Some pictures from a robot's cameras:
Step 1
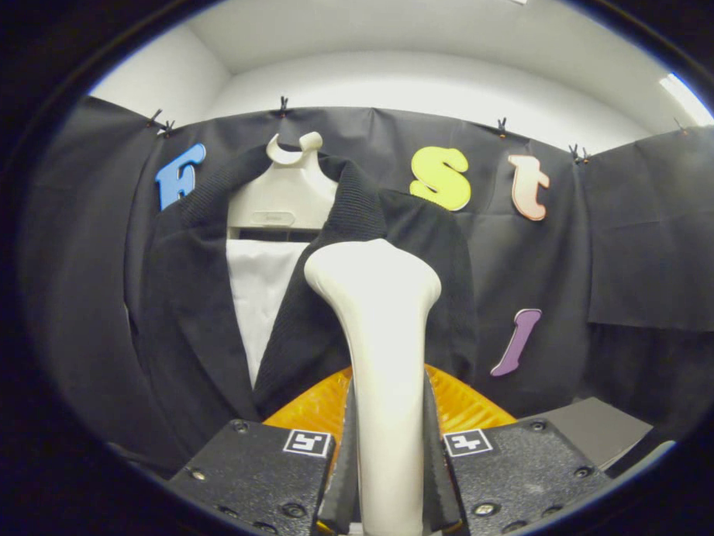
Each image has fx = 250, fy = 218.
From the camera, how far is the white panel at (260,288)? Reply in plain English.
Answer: The camera sees the white panel at (260,288) at a depth of 9.2 inches.
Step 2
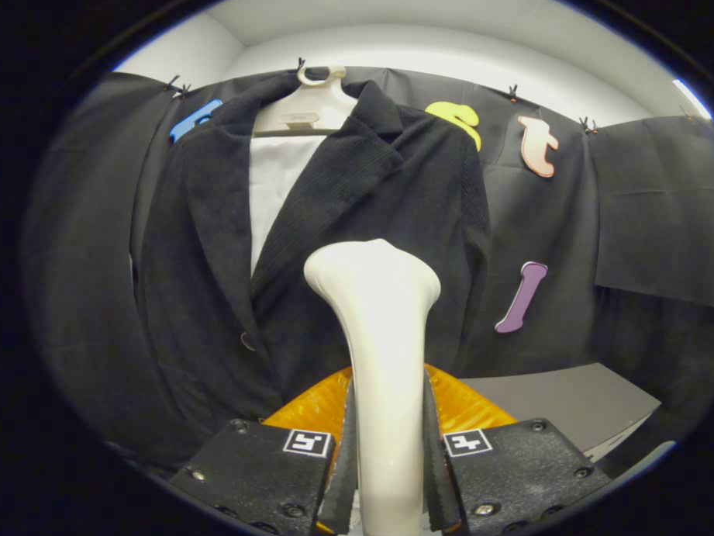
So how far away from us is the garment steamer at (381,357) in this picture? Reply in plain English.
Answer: The garment steamer at (381,357) lies at roughly 4.5 inches from the camera.
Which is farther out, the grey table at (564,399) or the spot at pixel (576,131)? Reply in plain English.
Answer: Ranking the grey table at (564,399) and the spot at pixel (576,131) by depth, the farther comes out as the spot at pixel (576,131).
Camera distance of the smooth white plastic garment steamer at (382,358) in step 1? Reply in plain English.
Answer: The range from the camera to the smooth white plastic garment steamer at (382,358) in step 1 is 4.5 inches.
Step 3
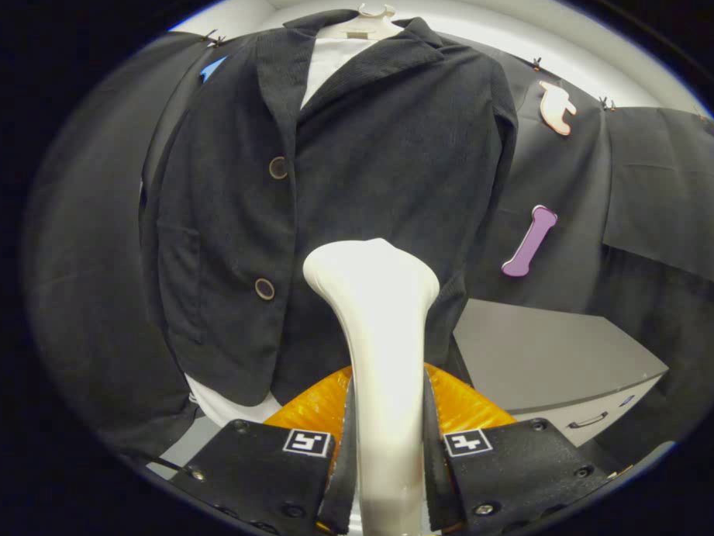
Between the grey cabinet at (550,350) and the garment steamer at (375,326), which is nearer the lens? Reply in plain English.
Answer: The nearer to the camera, of the garment steamer at (375,326) and the grey cabinet at (550,350), is the garment steamer.
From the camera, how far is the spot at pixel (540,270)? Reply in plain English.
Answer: The spot at pixel (540,270) sits 30.1 inches from the camera.
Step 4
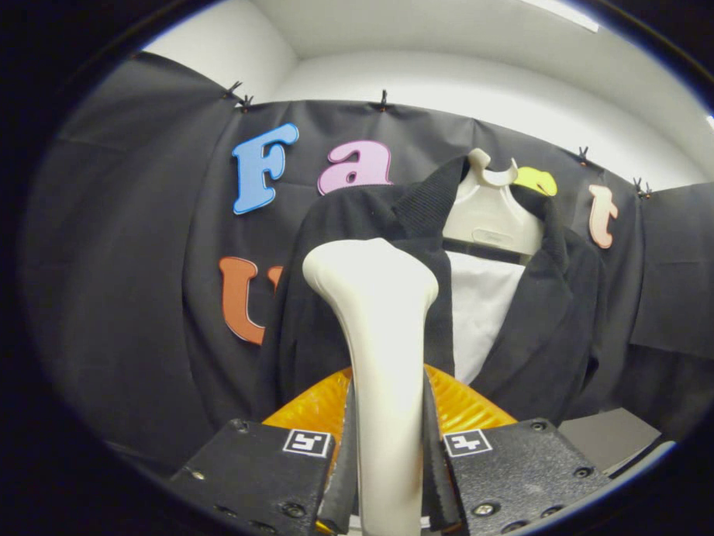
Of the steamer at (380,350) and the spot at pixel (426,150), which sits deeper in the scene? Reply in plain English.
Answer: Ranking the steamer at (380,350) and the spot at pixel (426,150) by depth, the farther comes out as the spot at pixel (426,150).
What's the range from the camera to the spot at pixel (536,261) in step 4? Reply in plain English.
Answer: The distance between the camera and the spot at pixel (536,261) in step 4 comes out to 8.8 inches.
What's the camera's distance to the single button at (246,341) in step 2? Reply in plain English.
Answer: Relative to the camera, the single button at (246,341) in step 2 sits at a depth of 8.7 inches.
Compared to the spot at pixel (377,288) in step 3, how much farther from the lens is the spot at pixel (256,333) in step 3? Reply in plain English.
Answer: Subtracting the depth of the spot at pixel (377,288) in step 3 from that of the spot at pixel (256,333) in step 3 gives 4.5 inches.
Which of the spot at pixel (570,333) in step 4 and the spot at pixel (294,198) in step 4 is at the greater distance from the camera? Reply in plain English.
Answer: Of the spot at pixel (570,333) in step 4 and the spot at pixel (294,198) in step 4, the more remote from the camera is the spot at pixel (294,198) in step 4.
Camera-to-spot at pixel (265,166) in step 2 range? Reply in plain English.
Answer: Relative to the camera, the spot at pixel (265,166) in step 2 sits at a depth of 9.1 inches.
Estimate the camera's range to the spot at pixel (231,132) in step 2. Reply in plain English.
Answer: The distance from the camera to the spot at pixel (231,132) in step 2 is 8.6 inches.
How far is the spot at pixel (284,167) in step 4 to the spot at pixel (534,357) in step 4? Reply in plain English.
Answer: As the crow flies, the spot at pixel (284,167) in step 4 to the spot at pixel (534,357) in step 4 is 33.3 inches.
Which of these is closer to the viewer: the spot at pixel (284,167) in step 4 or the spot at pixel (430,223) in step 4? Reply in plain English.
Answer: Looking at the spot at pixel (284,167) in step 4 and the spot at pixel (430,223) in step 4, the camera sits closer to the spot at pixel (430,223) in step 4.
